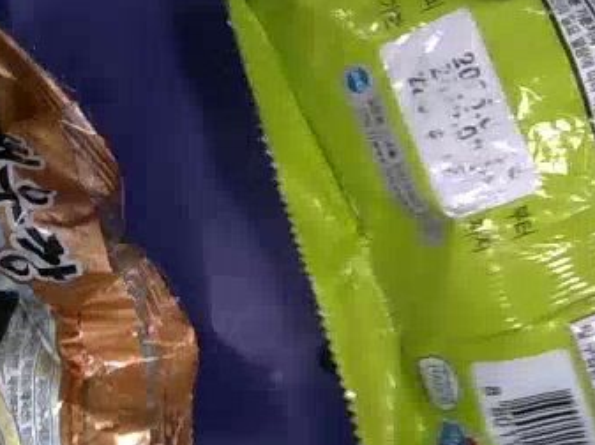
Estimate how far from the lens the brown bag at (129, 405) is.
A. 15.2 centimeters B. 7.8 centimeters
A
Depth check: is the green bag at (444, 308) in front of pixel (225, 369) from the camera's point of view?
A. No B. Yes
B
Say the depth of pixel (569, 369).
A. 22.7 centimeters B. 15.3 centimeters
B
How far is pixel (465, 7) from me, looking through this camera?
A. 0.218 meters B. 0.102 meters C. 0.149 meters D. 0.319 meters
C
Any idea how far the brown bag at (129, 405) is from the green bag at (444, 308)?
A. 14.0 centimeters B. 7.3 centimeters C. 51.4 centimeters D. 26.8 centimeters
B
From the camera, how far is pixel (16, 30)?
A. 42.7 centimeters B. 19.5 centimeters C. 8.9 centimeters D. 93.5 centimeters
B
